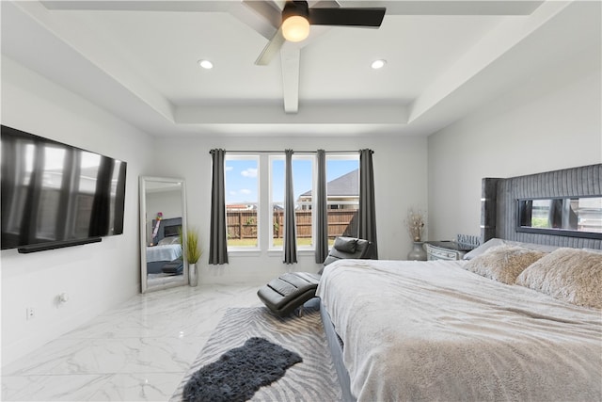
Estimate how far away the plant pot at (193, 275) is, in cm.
431.2
